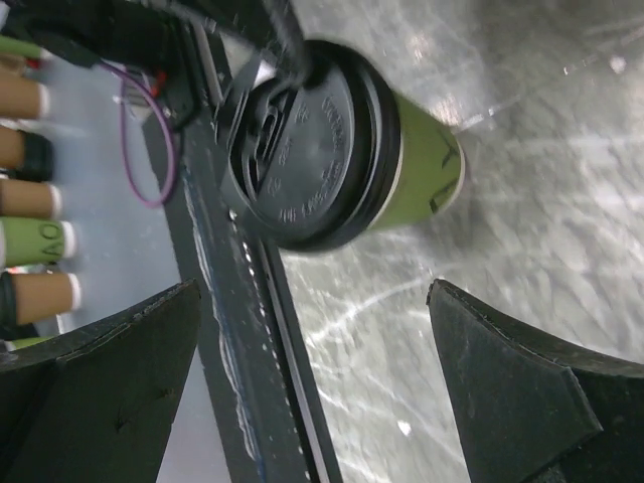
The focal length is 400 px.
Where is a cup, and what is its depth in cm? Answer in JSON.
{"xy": [30, 242], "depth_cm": 59.8}
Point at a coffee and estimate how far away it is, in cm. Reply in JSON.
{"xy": [23, 198], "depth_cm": 63.3}
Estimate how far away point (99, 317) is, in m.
0.595
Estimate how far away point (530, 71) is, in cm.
21.1
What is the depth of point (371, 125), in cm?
14.3
